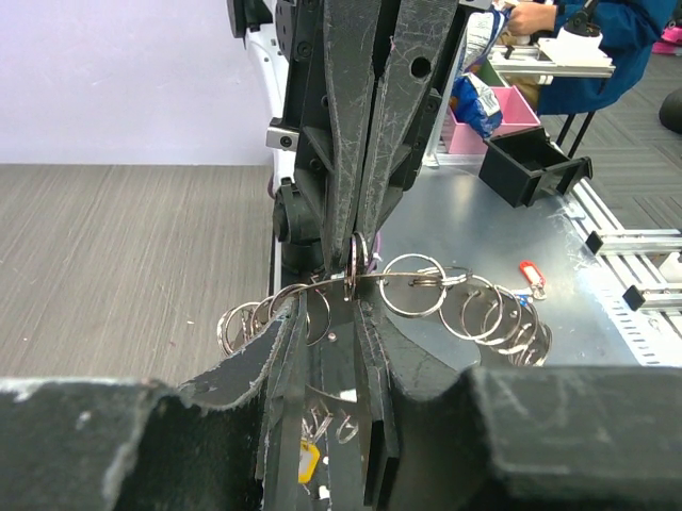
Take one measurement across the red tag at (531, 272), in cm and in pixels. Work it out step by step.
Physical span ≈ 4.6 cm
Edge pixels: (524, 261), (540, 286)
Apparent span = √((540 - 524)² + (286 - 261)²) = 30 px
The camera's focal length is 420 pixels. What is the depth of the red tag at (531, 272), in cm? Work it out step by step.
Distance from the camera = focal length × physical span / apparent span = 420 × 4.6 / 30 = 64.4 cm
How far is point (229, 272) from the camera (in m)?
0.592
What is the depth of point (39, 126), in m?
0.720
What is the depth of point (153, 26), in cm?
62.3
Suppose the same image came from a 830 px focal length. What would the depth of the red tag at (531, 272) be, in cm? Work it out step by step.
Distance from the camera = focal length × physical span / apparent span = 830 × 4.6 / 30 = 127.3 cm
